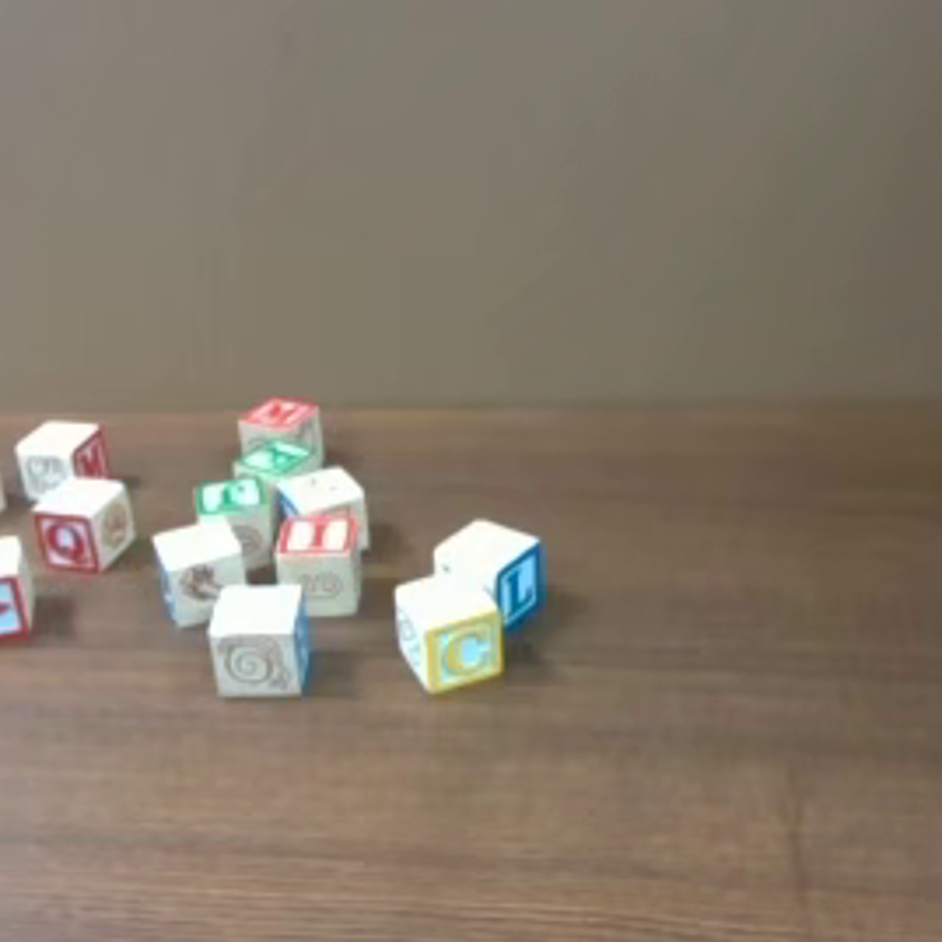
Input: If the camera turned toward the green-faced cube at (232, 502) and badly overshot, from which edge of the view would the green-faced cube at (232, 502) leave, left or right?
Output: right
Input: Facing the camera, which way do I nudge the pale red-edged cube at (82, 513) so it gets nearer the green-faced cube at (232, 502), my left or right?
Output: left
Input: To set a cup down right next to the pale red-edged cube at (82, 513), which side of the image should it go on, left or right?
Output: left
